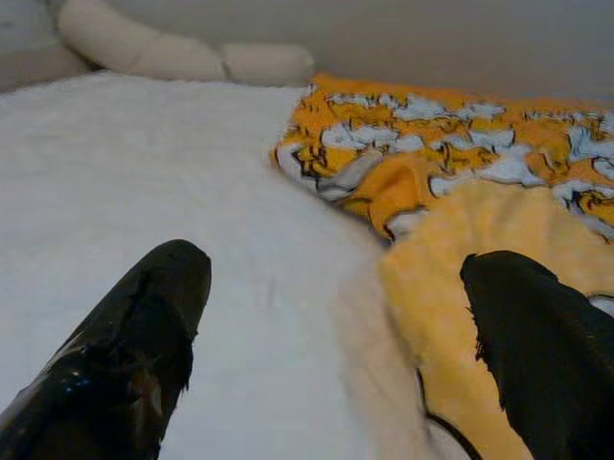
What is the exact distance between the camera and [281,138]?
28.42 inches

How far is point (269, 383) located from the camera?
0.288 metres

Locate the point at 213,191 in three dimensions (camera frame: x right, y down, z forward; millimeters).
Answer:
(-131, -50, 548)

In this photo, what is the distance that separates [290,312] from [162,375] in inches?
11.29

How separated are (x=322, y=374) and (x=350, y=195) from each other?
23.9 cm

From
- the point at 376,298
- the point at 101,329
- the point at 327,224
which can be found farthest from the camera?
the point at 327,224

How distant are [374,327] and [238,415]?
0.134 m

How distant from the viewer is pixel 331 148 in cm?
56.7

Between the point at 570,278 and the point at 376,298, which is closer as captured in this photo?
the point at 570,278

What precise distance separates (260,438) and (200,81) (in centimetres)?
104.7

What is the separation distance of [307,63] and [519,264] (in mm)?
1142

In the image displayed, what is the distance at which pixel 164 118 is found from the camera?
2.669 feet

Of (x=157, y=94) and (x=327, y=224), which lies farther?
(x=157, y=94)

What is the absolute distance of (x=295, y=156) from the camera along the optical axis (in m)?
0.563

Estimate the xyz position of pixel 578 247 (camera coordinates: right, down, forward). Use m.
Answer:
(0.236, 0.018, 0.338)

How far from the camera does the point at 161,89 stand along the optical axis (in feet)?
3.297

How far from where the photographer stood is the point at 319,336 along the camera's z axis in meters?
0.328

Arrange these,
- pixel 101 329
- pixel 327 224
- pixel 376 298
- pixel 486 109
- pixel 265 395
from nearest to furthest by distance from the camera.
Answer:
1. pixel 101 329
2. pixel 265 395
3. pixel 376 298
4. pixel 327 224
5. pixel 486 109

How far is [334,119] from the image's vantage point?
82.4 centimetres

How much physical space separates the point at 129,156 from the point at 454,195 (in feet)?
1.680

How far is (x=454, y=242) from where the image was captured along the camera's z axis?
12.75 inches

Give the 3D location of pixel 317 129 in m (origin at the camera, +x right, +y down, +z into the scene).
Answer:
(0.020, -0.188, 0.755)

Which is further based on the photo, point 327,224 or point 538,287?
point 327,224
